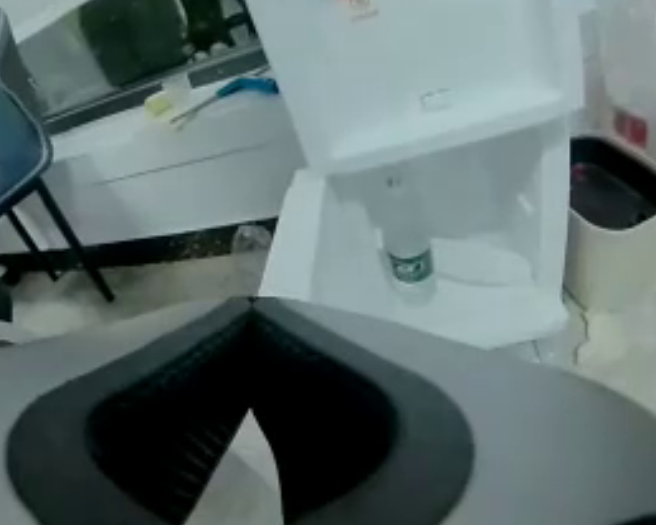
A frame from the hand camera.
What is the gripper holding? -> nothing
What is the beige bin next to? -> the open white box
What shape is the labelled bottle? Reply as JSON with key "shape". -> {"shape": "cylindrical"}
Which is the closer of the two, the surface at x=436, y=120 or the small bottle at x=411, y=265? -> surface at x=436, y=120
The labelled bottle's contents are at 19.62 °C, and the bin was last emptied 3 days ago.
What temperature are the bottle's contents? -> 19.62 °C
